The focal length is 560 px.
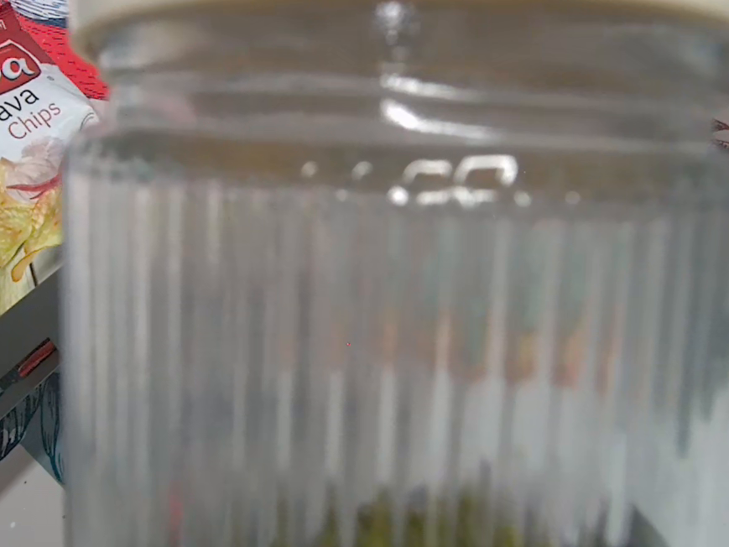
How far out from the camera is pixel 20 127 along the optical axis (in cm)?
44.1

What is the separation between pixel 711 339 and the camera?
0.223ft

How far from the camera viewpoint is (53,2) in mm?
544

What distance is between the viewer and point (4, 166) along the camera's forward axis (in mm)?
432

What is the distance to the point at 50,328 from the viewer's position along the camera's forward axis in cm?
40.0

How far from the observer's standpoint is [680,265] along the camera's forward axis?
0.208 feet

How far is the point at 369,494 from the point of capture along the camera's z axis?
0.06 m
